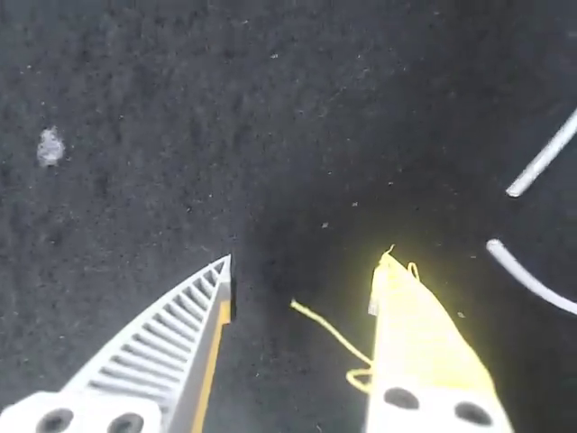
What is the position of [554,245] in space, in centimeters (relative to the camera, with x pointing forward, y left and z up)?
(14.5, -9.7, -1.2)

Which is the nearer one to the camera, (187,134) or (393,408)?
(393,408)

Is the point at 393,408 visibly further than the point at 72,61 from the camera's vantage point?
No

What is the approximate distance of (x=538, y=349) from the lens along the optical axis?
0.476ft

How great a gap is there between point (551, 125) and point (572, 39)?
1.27 inches

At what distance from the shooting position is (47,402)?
70mm

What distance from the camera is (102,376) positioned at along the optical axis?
0.082m

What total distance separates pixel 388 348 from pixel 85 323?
0.112 meters

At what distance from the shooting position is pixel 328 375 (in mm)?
147

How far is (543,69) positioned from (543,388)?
113 millimetres

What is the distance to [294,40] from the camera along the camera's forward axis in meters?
0.147

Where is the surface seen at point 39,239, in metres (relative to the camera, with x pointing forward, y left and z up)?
(0.149, 0.087, -0.010)

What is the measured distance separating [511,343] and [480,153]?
6.8 cm

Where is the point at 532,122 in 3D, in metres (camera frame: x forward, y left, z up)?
(0.145, -0.090, 0.032)

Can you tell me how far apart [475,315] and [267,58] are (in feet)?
0.386

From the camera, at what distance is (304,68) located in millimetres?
147

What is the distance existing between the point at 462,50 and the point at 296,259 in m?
0.095

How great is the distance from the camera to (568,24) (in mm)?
145

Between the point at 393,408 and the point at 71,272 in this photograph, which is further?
the point at 71,272

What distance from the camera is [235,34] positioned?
0.148m

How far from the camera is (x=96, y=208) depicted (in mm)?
149
